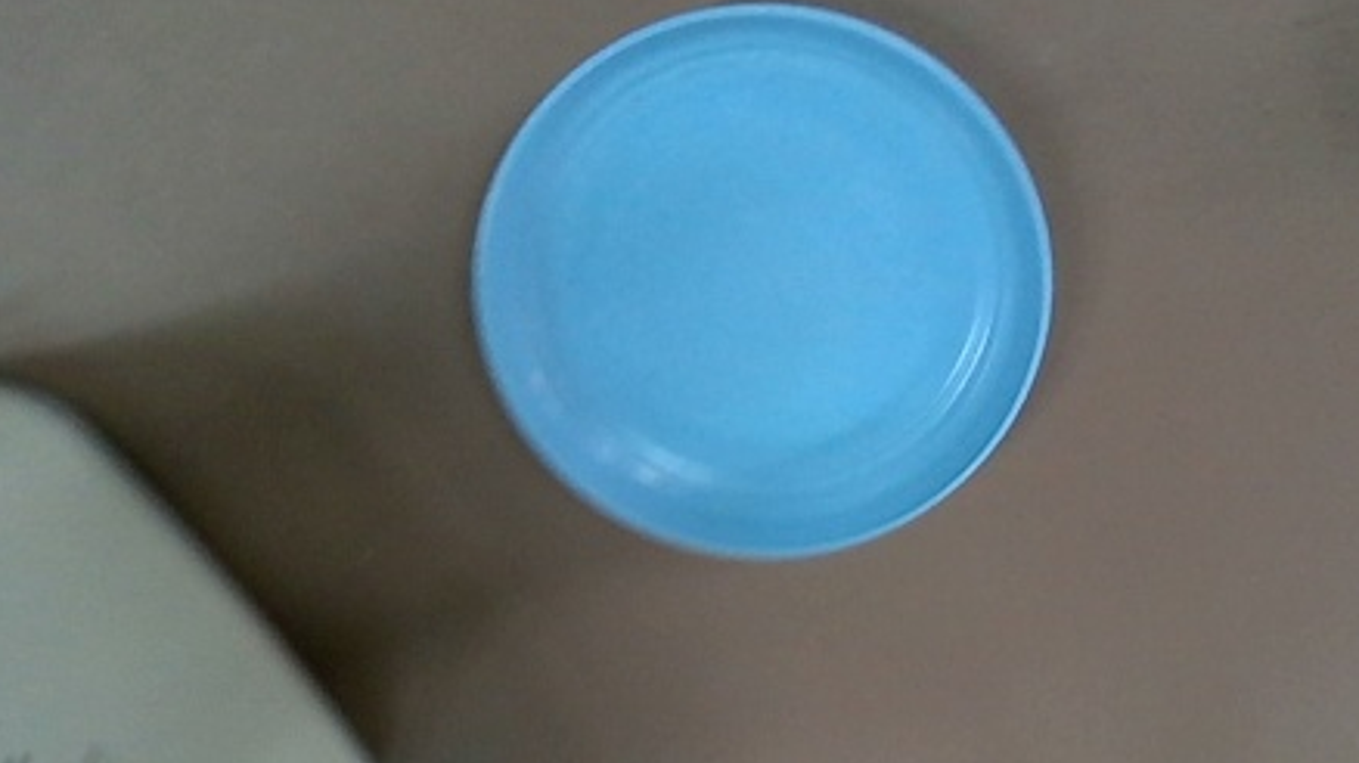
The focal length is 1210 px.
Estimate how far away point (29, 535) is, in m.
0.39
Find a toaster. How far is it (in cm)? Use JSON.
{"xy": [54, 714], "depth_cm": 36.0}
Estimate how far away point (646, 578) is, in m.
0.49
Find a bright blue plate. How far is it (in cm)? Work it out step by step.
Pixel: (761, 280)
Edge pixels: (563, 82), (963, 481)
Apparent size = sqrt((963 - 563)**2 + (481 - 82)**2) = 565 px
Real size ~ 20.1 cm
Distance from the camera = focal length * real size / apparent size = 1210 * 20.1 / 565 = 43.0 cm
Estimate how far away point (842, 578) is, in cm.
49.9
